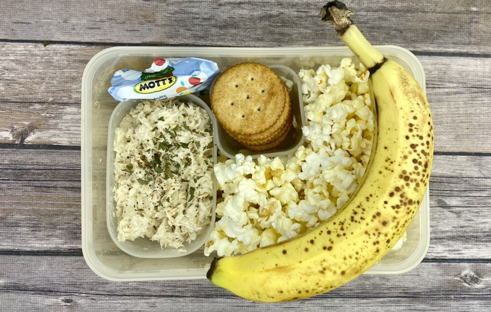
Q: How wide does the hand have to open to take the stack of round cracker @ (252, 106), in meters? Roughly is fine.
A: 0.05 meters.
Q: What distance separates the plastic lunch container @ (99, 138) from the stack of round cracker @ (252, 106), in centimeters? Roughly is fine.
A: 10 centimeters.
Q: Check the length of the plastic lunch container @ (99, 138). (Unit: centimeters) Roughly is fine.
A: 23 centimeters.
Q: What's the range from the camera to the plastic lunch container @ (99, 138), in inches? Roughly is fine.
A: 12 inches.
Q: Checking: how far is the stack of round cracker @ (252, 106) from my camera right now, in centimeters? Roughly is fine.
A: 28 centimeters.
